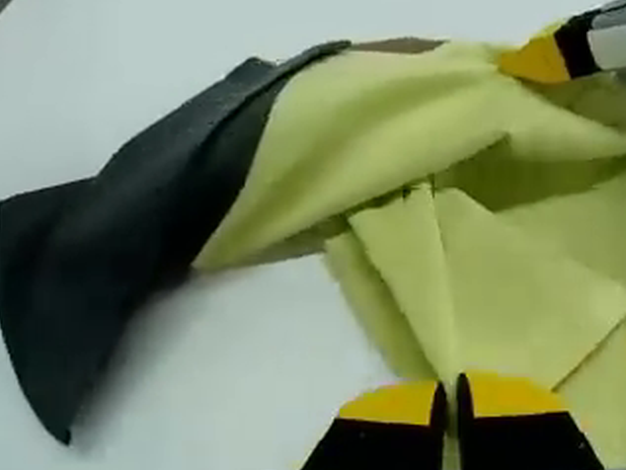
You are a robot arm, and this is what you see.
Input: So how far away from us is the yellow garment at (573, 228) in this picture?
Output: ~16.6 centimetres
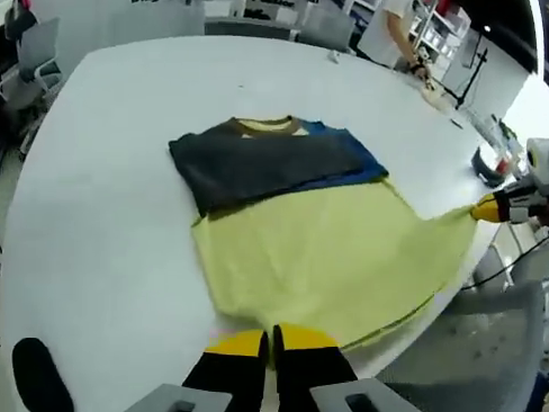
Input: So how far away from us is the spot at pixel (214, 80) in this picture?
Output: ~51.4 centimetres
